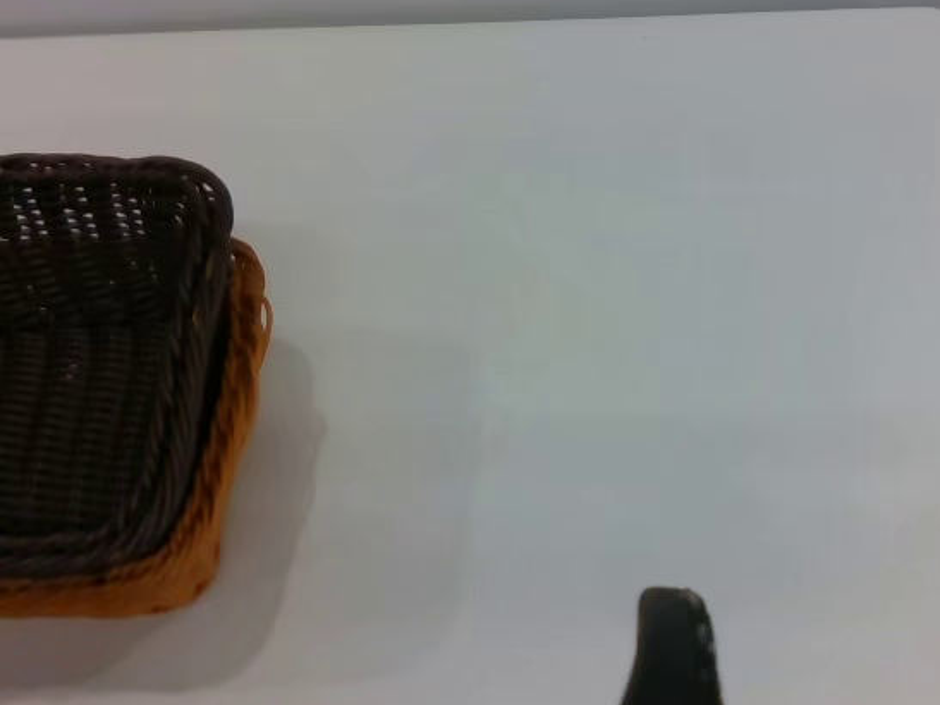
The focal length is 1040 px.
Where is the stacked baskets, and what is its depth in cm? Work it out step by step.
Position in the image: (121, 401)
Opposite edges: (136, 159), (136, 614)
Span in pixels = 614 - 159 = 455 px
True span ≈ 22.7 cm
Depth = focal length · true span / span in pixels = 1040 · 22.7 / 455 = 51.9 cm
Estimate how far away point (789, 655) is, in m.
0.484
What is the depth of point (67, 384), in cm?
56.1
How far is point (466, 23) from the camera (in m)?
0.754
